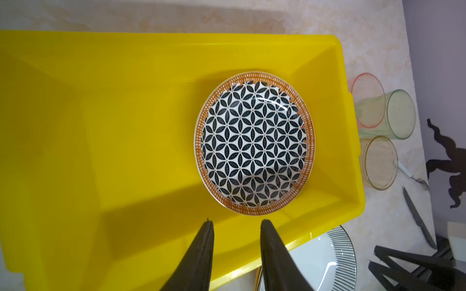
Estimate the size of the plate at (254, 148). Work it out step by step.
Real size ≈ 20.1 cm
Opposite edges: (254, 72), (254, 214)
Size in pixels = 214 − 72 = 142 px
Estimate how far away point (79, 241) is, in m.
0.16
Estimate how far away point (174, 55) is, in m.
0.18
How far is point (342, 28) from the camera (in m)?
0.37
